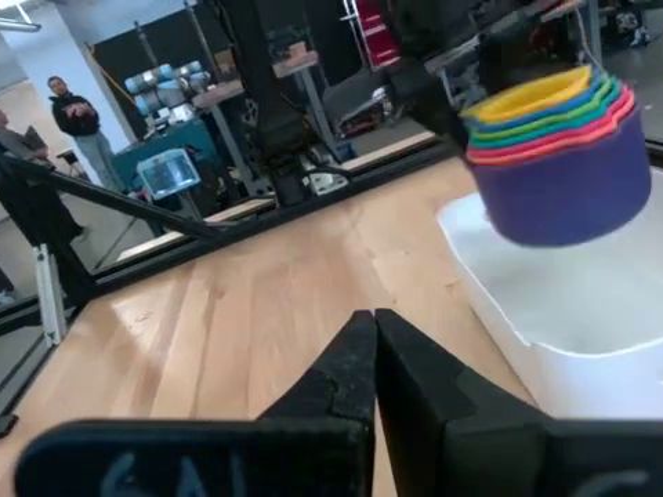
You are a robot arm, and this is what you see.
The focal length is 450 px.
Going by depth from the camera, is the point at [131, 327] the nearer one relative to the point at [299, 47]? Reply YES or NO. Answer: YES
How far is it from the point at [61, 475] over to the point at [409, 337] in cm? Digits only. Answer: 6.4
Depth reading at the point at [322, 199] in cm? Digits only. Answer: 66.2
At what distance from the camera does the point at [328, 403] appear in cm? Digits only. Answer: 6.1
